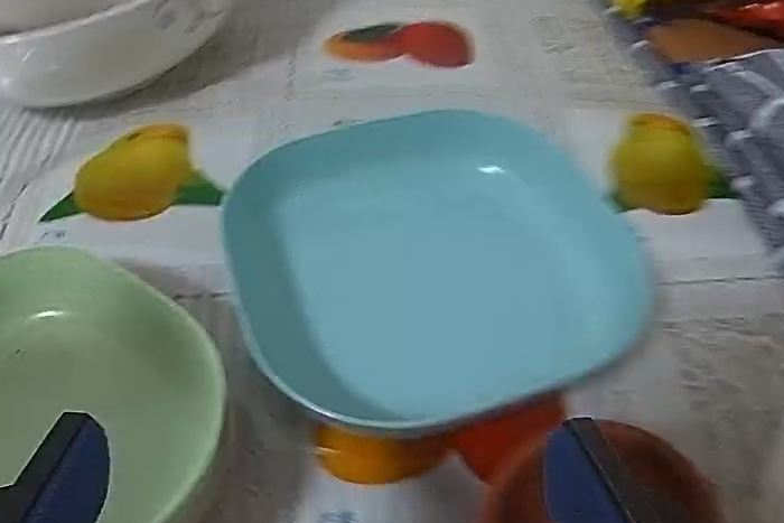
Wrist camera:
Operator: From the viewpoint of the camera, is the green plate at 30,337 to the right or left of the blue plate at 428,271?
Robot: left
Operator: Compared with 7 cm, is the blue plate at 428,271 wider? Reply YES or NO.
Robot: YES
